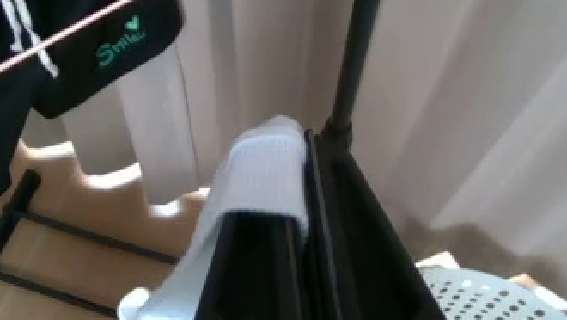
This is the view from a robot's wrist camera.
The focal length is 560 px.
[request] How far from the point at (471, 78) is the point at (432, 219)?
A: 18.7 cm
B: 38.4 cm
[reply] B
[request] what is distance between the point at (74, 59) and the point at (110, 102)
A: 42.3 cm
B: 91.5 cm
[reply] A
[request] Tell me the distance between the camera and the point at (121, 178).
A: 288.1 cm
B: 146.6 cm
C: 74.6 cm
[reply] B
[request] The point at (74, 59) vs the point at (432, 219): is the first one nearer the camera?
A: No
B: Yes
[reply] B
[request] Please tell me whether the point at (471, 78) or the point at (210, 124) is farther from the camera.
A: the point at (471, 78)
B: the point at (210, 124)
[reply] B
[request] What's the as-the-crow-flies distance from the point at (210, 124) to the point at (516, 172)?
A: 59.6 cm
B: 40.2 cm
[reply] A
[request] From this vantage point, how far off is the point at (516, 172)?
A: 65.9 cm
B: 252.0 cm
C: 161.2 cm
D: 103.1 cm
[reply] D
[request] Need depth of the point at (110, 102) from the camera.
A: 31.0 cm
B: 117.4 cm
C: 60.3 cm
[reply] B
